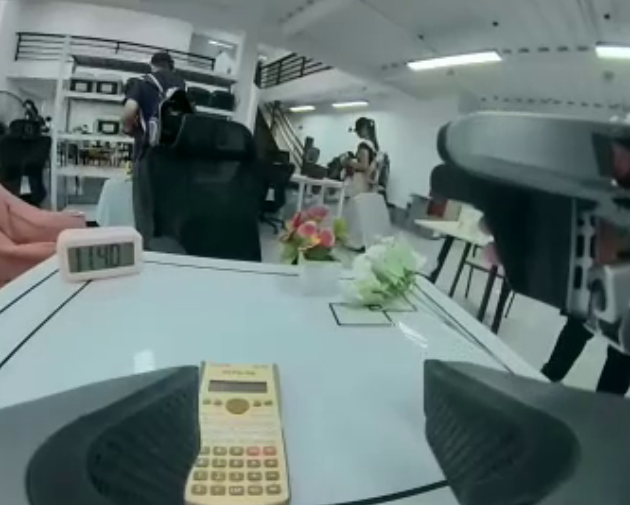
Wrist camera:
sensor-to-calculator at (x=241, y=435) distance - 20.7 cm
depth reading for the surface at (x=301, y=248) - 44.8 cm
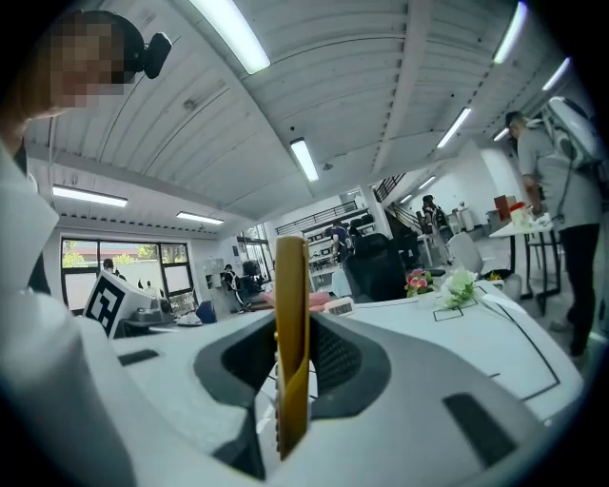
sensor-to-calculator at (x=292, y=343) distance - 7.1 cm
depth reading for the surface at (x=324, y=245) - 366.8 cm
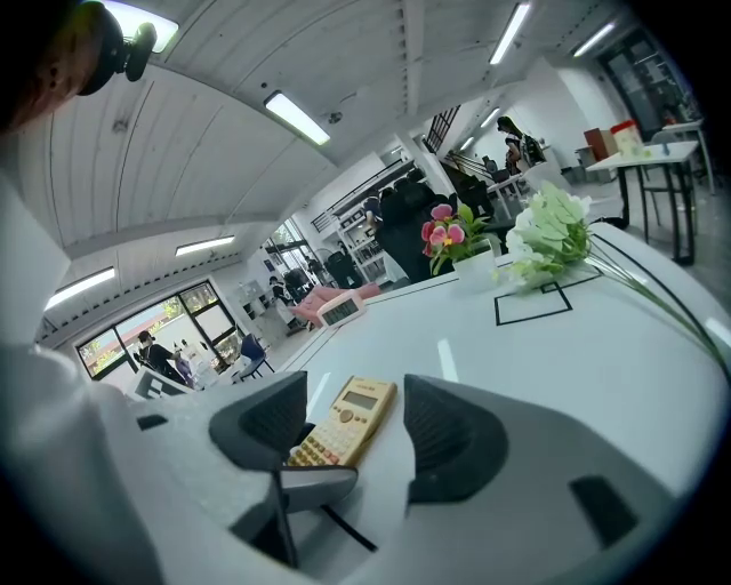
sensor-to-calculator at (x=344, y=424) distance - 16.5 cm
depth reading for the surface at (x=471, y=384) - 14.0 cm
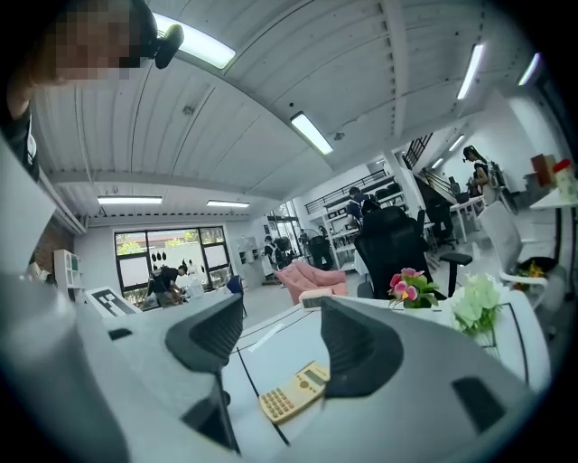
sensor-to-surface at (x=276, y=353) distance - 31.2 cm
depth reading for the surface at (x=345, y=182) - 379.8 cm
